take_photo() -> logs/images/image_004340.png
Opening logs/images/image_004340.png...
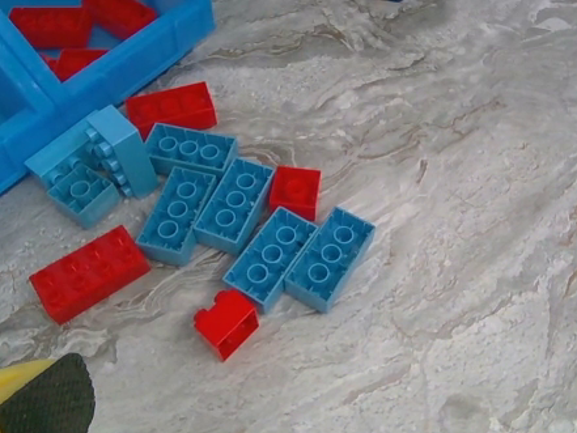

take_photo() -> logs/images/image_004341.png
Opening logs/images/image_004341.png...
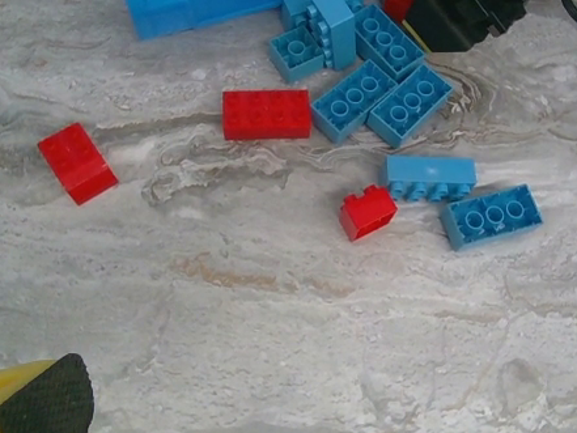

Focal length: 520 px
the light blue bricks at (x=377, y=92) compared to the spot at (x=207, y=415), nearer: the spot at (x=207, y=415)
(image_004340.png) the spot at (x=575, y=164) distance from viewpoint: 38.8 cm
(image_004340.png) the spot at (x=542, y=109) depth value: 41.9 cm
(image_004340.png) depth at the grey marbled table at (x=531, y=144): 39.9 cm
